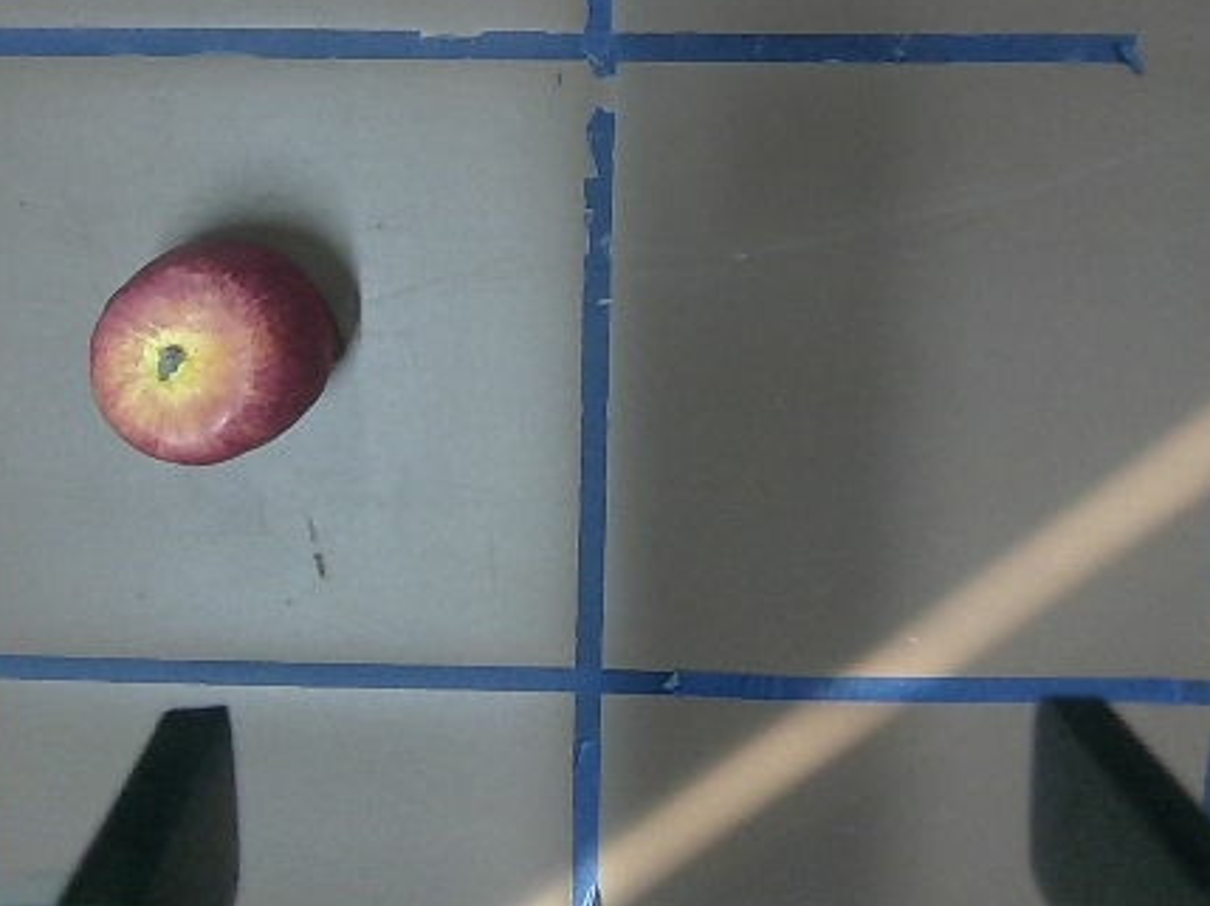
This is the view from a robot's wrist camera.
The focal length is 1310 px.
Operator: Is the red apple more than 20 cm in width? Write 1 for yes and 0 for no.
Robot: 0
